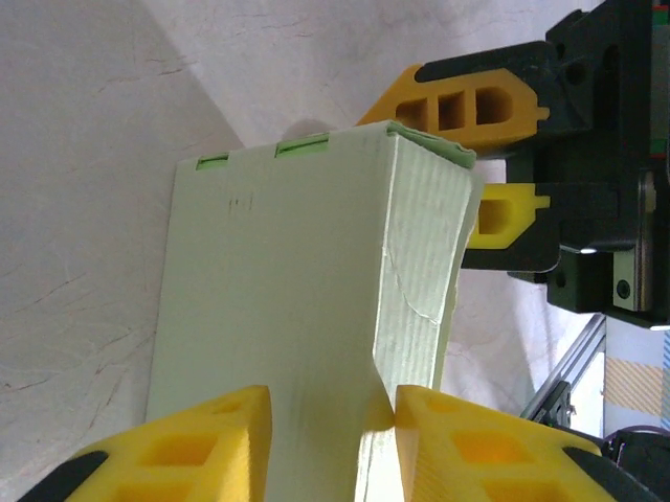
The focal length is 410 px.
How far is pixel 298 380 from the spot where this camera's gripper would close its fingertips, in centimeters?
1.0

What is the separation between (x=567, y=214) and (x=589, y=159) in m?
0.022

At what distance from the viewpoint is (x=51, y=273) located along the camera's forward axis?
12.9 centimetres

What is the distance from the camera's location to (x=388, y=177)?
0.086 metres

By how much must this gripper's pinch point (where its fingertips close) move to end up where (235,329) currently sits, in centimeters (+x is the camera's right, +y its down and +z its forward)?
(-2.7, -1.3, 2.3)

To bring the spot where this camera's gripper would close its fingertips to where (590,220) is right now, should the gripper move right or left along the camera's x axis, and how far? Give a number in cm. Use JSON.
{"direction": "right", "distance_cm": 7.5}

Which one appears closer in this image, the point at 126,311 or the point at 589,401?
the point at 126,311

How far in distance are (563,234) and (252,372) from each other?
96 mm

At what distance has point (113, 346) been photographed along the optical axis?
144 mm

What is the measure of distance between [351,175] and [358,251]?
0.057ft

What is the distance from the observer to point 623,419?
68.1 centimetres

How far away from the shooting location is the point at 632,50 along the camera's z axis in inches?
4.45

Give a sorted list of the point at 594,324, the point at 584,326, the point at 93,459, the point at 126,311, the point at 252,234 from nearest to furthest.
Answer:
1. the point at 93,459
2. the point at 252,234
3. the point at 126,311
4. the point at 584,326
5. the point at 594,324

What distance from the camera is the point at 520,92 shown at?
0.391 feet

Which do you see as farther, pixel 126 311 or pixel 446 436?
pixel 126 311

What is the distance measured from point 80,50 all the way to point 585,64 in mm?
156

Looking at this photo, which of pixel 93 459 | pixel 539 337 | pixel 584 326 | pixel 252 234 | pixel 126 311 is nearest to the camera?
pixel 93 459

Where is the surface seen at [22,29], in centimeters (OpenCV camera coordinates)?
(-9.0, -6.6, 12.0)

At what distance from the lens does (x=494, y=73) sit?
0.396ft

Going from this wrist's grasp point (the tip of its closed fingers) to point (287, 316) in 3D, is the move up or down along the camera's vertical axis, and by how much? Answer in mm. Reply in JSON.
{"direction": "up", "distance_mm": 19}

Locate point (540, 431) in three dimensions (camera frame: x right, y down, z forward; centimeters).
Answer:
(3.5, 3.0, 6.8)

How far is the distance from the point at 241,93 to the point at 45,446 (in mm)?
146

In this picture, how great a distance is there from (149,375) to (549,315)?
0.448 m

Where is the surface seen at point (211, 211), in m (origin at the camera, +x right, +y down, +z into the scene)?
(-0.037, -0.013, 0.132)

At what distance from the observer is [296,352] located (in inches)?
3.83

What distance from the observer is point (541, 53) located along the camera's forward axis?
0.118m

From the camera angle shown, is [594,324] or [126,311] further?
[594,324]
